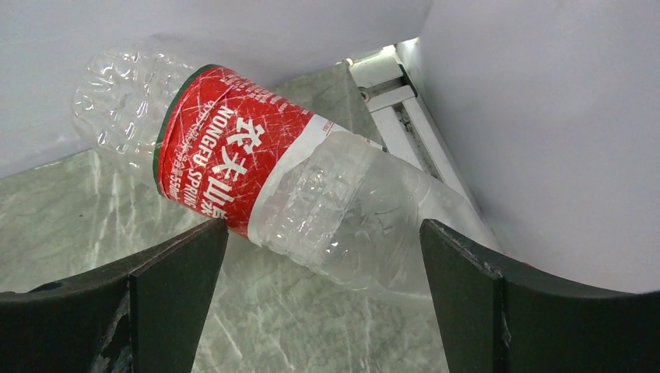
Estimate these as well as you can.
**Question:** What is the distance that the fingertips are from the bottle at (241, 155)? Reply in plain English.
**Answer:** The distance separating the bottle at (241, 155) from the fingertips is 0.046 m.

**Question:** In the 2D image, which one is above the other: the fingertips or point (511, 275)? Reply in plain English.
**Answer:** In the 2D image, the fingertips are above point (511, 275).

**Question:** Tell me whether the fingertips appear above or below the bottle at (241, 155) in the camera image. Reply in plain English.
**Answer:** In the camera image, the fingertips are below the bottle at (241, 155).

